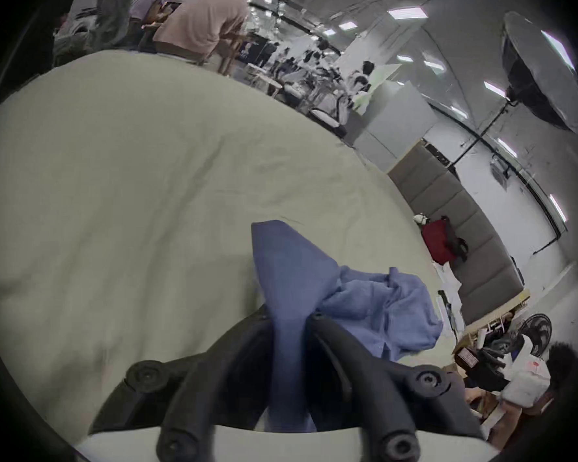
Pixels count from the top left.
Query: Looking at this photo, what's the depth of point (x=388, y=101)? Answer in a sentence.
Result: Its depth is about 2302 mm.
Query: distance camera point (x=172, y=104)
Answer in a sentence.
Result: The camera is 273 mm from point (x=172, y=104).
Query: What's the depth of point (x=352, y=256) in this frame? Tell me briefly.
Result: 301 mm.
